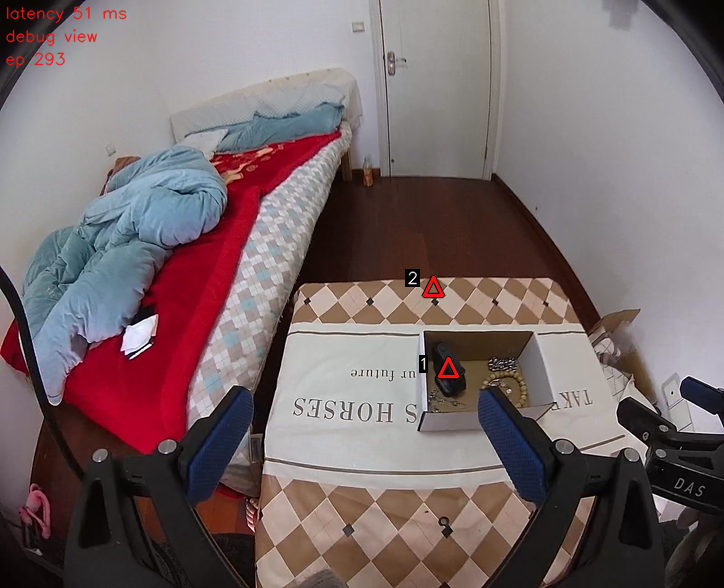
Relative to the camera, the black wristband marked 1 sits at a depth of three hundred fifty-seven millimetres.
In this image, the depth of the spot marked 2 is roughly five hundred thirty-seven millimetres.
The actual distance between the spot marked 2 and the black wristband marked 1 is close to two hundred nineteen millimetres.
